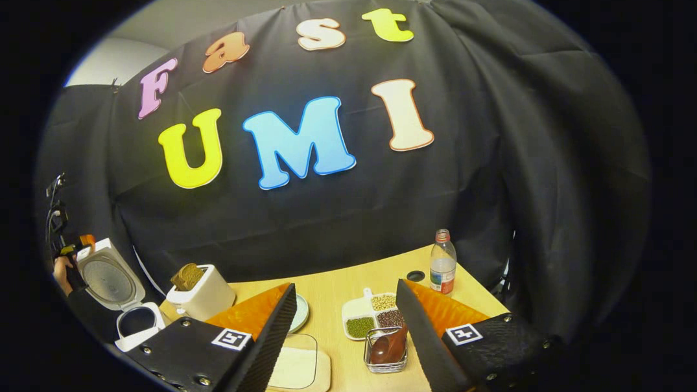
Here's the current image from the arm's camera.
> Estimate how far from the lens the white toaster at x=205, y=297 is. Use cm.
around 42.2 cm
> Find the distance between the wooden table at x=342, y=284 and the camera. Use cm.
around 61.3 cm
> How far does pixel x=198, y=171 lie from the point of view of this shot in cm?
around 63.6 cm
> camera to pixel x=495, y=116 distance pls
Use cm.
around 64.5 cm
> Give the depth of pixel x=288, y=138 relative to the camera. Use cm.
around 67.9 cm
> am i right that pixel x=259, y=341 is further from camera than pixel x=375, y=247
no
